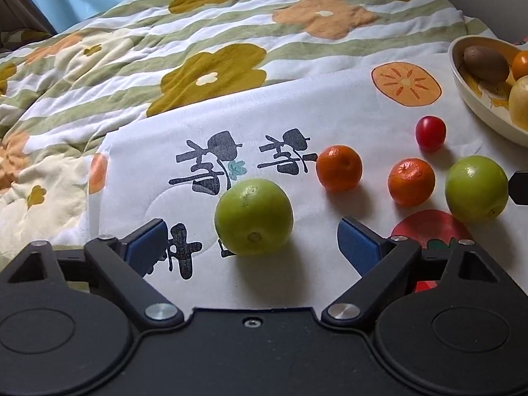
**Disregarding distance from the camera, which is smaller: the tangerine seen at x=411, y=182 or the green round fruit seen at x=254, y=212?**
The tangerine.

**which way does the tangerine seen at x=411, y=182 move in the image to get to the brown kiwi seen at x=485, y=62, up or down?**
Up.

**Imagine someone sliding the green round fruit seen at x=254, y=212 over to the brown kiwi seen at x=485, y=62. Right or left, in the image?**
Right.

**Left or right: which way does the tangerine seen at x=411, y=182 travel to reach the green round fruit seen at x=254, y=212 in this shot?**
Left.

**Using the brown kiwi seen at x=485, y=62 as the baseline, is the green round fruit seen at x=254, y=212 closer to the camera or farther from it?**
Closer.

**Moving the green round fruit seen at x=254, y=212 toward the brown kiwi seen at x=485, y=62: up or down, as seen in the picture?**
Up.

